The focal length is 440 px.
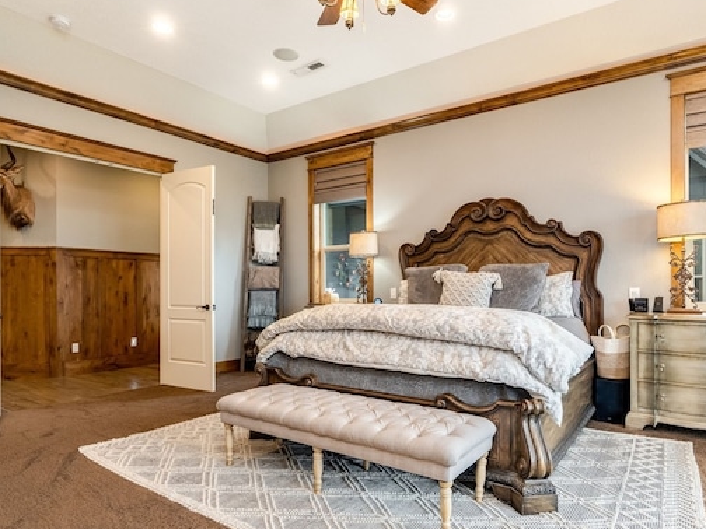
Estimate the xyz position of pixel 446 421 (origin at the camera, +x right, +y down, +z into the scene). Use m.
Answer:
(0.44, 0.74, 2.00)

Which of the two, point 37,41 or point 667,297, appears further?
point 37,41

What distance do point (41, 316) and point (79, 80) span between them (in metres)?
3.06

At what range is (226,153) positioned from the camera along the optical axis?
19.7 ft

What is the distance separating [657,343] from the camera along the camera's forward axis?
3083 millimetres

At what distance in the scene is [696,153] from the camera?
351 cm

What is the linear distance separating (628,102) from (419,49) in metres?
2.05

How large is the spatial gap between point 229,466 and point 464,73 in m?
4.24

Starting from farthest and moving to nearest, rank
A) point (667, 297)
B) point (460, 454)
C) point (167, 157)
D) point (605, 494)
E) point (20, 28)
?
point (167, 157), point (20, 28), point (667, 297), point (605, 494), point (460, 454)

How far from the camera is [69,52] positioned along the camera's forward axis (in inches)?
177

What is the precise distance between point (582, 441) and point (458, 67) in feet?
12.4

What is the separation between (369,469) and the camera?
2.42 metres

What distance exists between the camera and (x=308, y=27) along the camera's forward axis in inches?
166

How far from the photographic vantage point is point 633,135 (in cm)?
371

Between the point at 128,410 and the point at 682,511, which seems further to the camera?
the point at 128,410

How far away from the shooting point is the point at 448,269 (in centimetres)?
414

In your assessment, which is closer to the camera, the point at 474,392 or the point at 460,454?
the point at 460,454

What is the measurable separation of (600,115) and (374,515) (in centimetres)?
380

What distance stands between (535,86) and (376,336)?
3.11 meters

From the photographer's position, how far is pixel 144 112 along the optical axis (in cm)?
509

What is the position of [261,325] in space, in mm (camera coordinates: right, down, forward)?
(-1217, 830, 5921)

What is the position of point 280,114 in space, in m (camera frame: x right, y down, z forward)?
(-0.98, -2.05, 6.27)

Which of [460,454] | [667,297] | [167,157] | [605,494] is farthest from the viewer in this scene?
[167,157]
